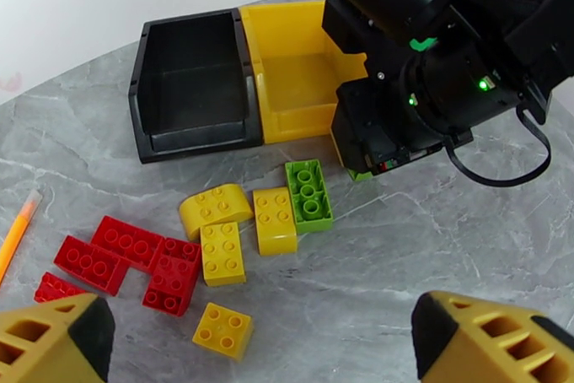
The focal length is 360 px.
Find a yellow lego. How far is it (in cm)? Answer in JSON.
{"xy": [223, 333], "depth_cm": 21.1}
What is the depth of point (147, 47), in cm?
37.9
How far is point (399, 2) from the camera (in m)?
0.156
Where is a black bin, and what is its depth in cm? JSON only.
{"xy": [193, 94], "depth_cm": 42.5}
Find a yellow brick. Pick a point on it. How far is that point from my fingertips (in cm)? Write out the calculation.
Where the fingertips would meet: at (272, 316), depth ≈ 9.0 cm
Yellow brick: at (223, 203), depth ≈ 30.1 cm
Ahead = object depth − fingertip depth = 30.1 − 9.0 = 21.1 cm
Right of the fingertips ≈ -3.7 cm
Down from the fingertips ≈ 0.4 cm
Total distance = √(ahead² + right² + down²) = √(21.1² + (-3.7)² + 0.4²) = 21.4 cm
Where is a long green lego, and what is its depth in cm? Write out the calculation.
Location: (312, 210)
Opposite edges: (292, 199), (326, 192)
Size in the image = √((326 − 292)² + (199 − 192)²) = 35 px
Actual size ≈ 3.0 cm
Distance = focal length × actual size ÷ size in the image = 360 × 3.0 ÷ 35 = 30.9 cm
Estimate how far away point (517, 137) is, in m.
0.362
